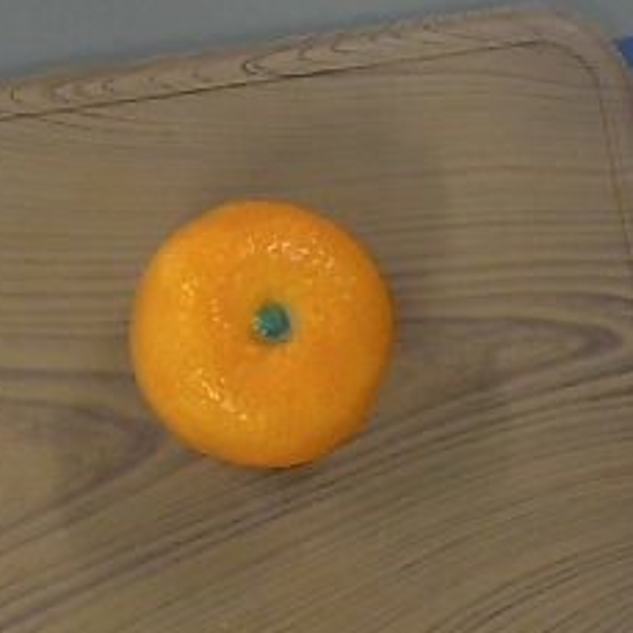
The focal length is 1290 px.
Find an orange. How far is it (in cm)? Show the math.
Pixel: (261, 327)
Opposite edges: (218, 454), (300, 208)
Size in the image = √((300 - 218)² + (454 - 208)²) = 259 px
True size ≈ 6.7 cm
Distance = focal length × true size / size in the image = 1290 × 6.7 / 259 = 33.4 cm
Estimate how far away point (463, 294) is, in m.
0.38
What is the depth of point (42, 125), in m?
0.38
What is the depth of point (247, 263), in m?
0.32
